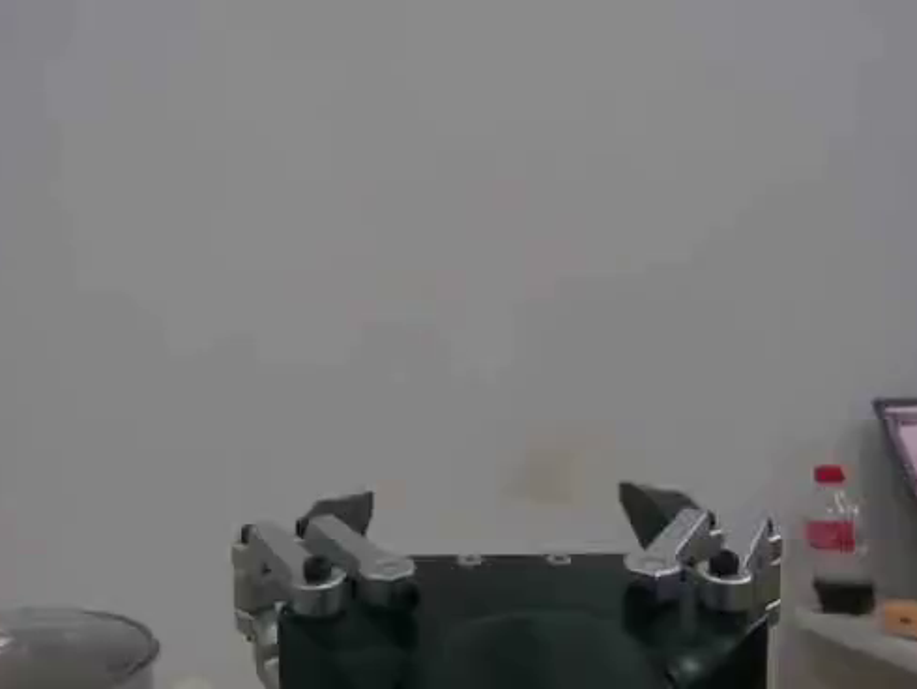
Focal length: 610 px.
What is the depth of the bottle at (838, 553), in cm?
69.5
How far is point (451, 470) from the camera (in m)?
0.749
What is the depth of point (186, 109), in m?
0.718
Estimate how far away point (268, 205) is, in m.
0.728
